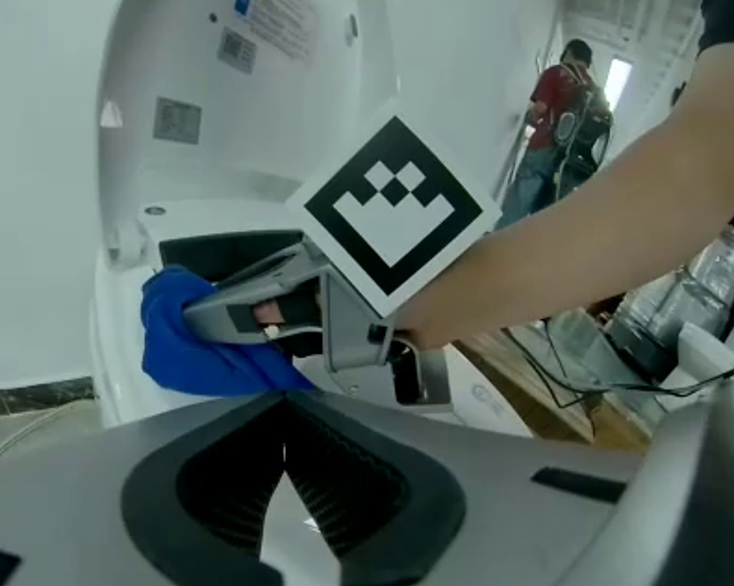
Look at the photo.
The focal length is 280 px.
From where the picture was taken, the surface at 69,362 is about 35.1cm away.
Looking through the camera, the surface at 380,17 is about 34.5cm away.
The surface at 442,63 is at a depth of 72.8cm.
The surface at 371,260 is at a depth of 11.2cm.
